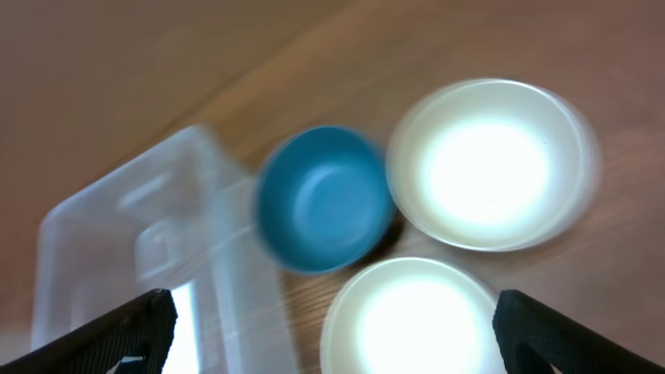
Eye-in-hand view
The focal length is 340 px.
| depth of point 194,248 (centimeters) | 49.7 |
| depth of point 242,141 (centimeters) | 52.8 |
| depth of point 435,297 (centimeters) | 34.4 |
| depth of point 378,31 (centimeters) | 48.4 |
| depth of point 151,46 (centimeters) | 48.6 |
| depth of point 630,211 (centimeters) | 30.6 |
